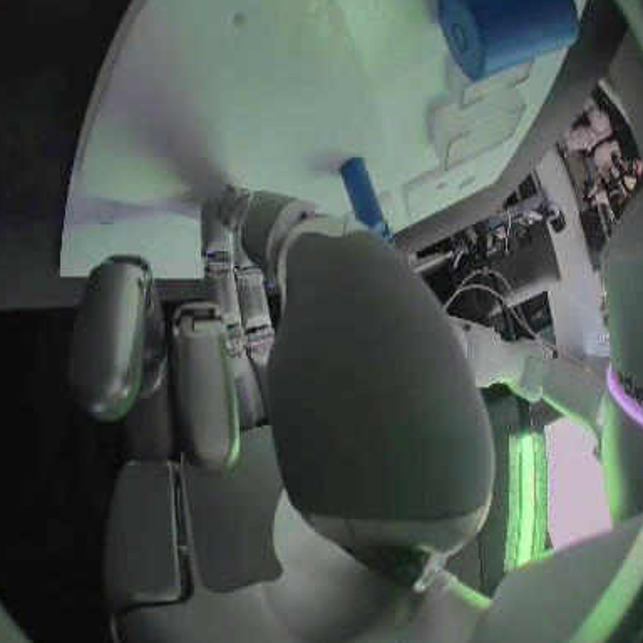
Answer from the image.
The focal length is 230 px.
> I need to know: is the surface at (277,96) over 20 cm from the camera?
No.
> What's the camera's distance to the surface at (241,158) (cm)? No need to be exact. Answer in a sentence.
The camera is separated from the surface at (241,158) by 10 cm.
> Now find how far the surface at (186,180) is from the surface at (277,96). Report lengths in cm. No need to be exact. Answer in a sentence.
A straight line from the surface at (277,96) to the surface at (186,180) would be 6 cm long.
> Give me the range from the camera to the surface at (380,92). Report lengths in cm. No need to be exact. Answer in a sentence.
From where the picture was taken, the surface at (380,92) is about 9 cm away.
> What distance separates the surface at (186,180) from the camera (cm)? No need to be exact. Answer in a sentence.
The camera is separated from the surface at (186,180) by 10 cm.
> Quick check: how far is the surface at (375,64) from the surface at (173,99) (cm)? No need to be exact. Answer in a sentence.
The distance from the surface at (375,64) to the surface at (173,99) is 9 cm.
> I need the actual distance from the surface at (113,211) to the surface at (380,92), not the on-screen one. Report lengths in cm. No need to be exact. Answer in a sentence.
In the real scene, the surface at (113,211) and the surface at (380,92) are separated by 16 cm, point to point.
> So how far away from us is the surface at (173,99) in this picture (cm)? No need to be exact. Answer in a sentence.
The surface at (173,99) lies at roughly 5 cm from the camera.
